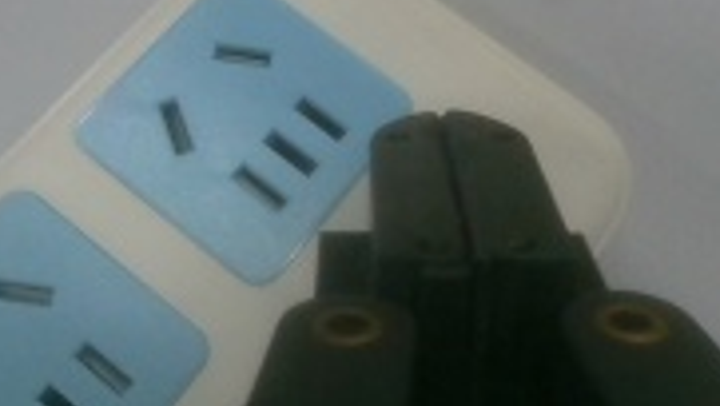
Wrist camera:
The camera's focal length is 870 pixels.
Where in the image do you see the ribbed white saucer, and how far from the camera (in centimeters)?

I don't see any ribbed white saucer in this image.

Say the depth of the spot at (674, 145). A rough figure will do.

approximately 15 cm

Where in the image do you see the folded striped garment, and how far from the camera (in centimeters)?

I don't see a folded striped garment.

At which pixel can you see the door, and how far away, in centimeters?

I don't see the door anywhere in the frame.

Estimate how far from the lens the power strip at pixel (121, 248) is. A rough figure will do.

approximately 11 cm

